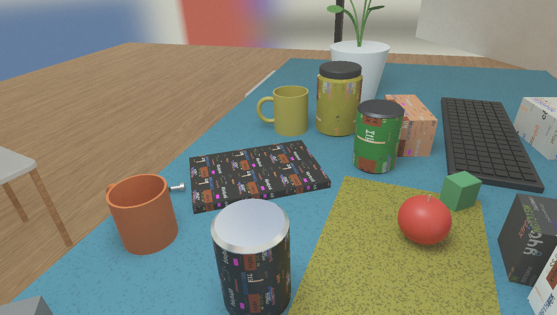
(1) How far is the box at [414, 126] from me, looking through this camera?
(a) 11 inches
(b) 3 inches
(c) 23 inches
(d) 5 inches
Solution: (c) 23 inches
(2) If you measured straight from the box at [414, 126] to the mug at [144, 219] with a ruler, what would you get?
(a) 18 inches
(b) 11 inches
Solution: (a) 18 inches
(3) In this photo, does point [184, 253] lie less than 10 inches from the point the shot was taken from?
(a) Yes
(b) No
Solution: (b) No
